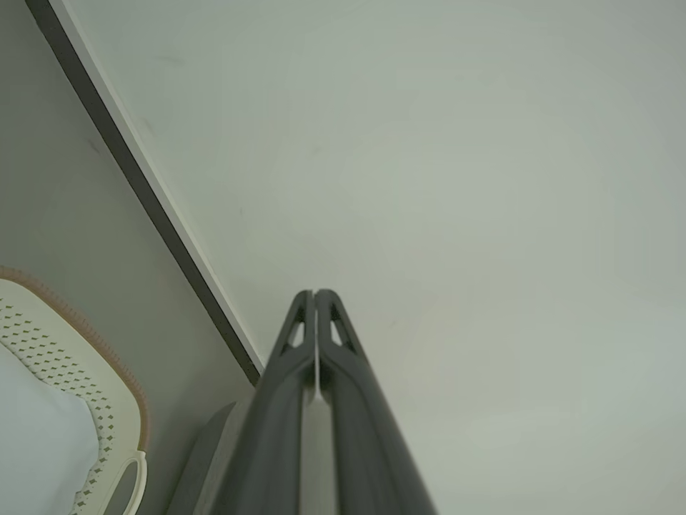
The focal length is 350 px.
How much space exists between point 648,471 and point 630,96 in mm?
1191

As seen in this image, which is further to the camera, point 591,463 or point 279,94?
point 591,463

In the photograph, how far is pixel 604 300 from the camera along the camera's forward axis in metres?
0.763

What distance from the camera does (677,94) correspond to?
21.77 inches

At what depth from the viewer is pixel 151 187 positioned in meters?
0.647

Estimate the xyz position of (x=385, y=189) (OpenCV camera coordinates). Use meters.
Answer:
(0.076, -0.124, 0.651)

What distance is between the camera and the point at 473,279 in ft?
2.455

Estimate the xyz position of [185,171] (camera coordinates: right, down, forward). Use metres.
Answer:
(-0.301, -0.165, 0.644)

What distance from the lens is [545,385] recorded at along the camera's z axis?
90.8cm

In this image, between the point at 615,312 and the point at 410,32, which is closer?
the point at 410,32

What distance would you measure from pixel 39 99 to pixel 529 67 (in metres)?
0.751

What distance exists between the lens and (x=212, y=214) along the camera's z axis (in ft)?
2.264

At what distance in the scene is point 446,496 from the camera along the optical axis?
1262 millimetres

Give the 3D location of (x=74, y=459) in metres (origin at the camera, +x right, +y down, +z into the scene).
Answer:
(-0.331, 0.250, 0.378)

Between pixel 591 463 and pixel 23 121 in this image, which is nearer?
pixel 23 121

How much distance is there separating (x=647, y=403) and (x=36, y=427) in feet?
4.259

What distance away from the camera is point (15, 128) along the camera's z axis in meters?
0.450

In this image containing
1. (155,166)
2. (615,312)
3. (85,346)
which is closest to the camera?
(85,346)

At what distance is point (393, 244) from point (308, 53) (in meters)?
0.367

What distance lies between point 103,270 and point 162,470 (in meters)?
0.393

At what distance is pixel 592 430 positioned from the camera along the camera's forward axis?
1000mm

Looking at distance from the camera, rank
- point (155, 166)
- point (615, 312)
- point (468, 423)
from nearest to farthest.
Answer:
point (155, 166)
point (615, 312)
point (468, 423)

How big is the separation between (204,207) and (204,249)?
0.338 ft
